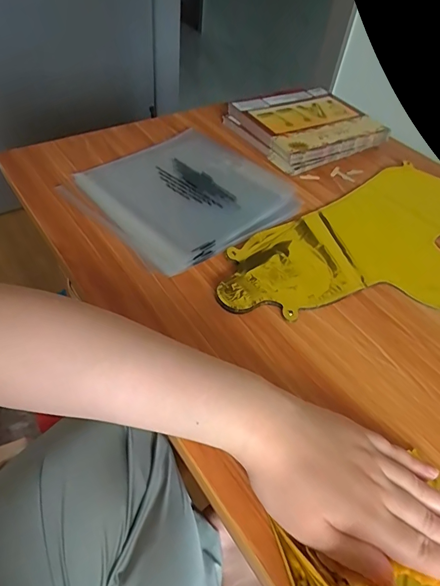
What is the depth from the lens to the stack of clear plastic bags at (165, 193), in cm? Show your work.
Edge pixels: (58, 189), (299, 209)
Physical size parallel to the image plane ≈ 29.6 cm
Size in the image = √((299 − 58)² + (209 − 189)²) = 242 px
Focal length ≈ 390 px
Distance from the camera = focal length × physical size ÷ size in the image = 390 × 29.6 ÷ 242 = 47.7 cm
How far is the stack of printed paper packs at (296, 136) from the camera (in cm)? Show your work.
Edge pixels: (223, 118), (389, 134)
Physical size parallel to the image plane ≈ 25.1 cm
Size in the image = √((389 − 223)² + (134 − 118)²) = 167 px
Distance from the camera = focal length × physical size ÷ size in the image = 390 × 25.1 ÷ 167 = 58.6 cm
